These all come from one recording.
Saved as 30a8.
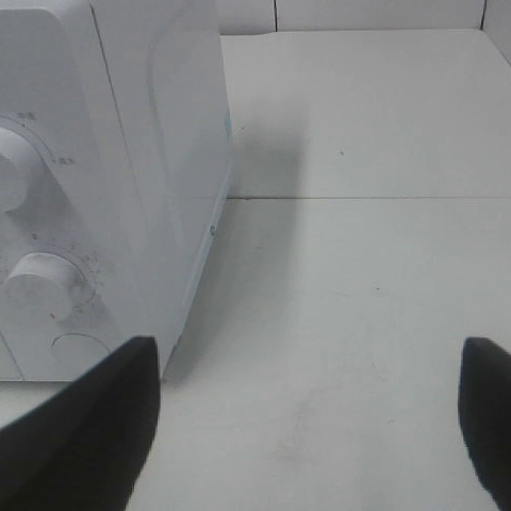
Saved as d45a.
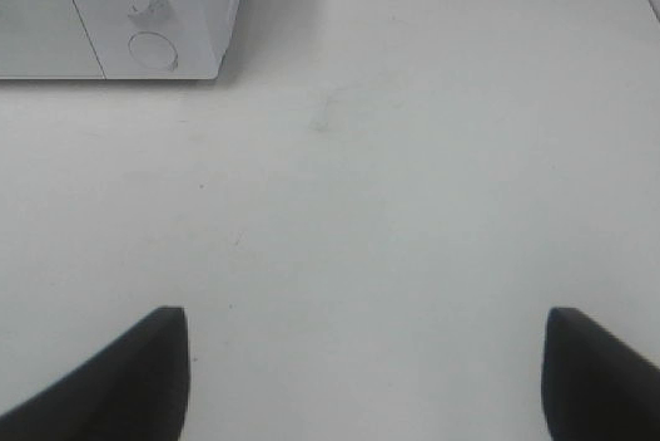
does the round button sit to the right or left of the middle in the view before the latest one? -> left
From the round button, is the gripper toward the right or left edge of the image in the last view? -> right
